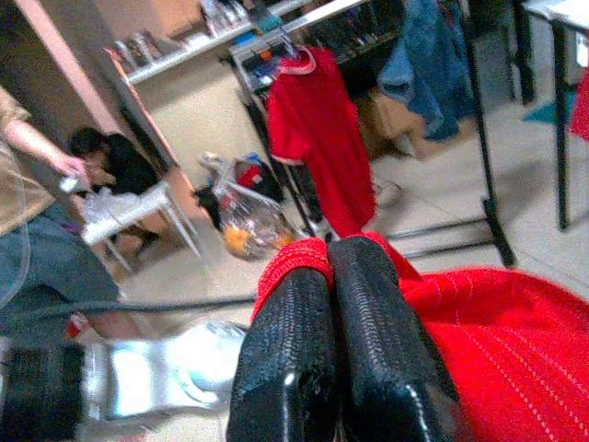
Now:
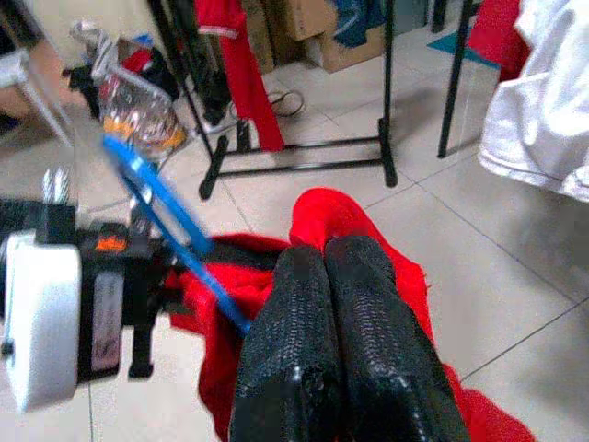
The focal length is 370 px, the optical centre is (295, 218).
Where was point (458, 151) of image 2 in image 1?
[584, 219]
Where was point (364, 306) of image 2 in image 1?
on the gripper
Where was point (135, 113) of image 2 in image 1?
[251, 220]
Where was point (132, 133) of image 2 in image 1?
[250, 237]
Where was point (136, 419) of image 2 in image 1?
out of view
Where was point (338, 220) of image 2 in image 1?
moved
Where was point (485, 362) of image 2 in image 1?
out of view
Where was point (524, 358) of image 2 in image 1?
out of view
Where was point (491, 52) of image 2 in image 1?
out of view
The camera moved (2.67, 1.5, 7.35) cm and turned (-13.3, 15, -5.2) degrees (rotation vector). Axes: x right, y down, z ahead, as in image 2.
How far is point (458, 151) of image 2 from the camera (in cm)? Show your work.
Same point in image 1: (584, 219)
Lens distortion: small
Without the rotation = (584, 219) rotated by (13.3, -15, 5.2) degrees = (458, 157)
Disparity in y = 157 − 151 = 6 px, too small to triangulate
Estimated depth ≈ 118.2 cm
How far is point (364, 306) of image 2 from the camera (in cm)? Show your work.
Same point in image 1: it moves with the camera, so can't triangulate
Estimated depth ≈ 6.4 cm
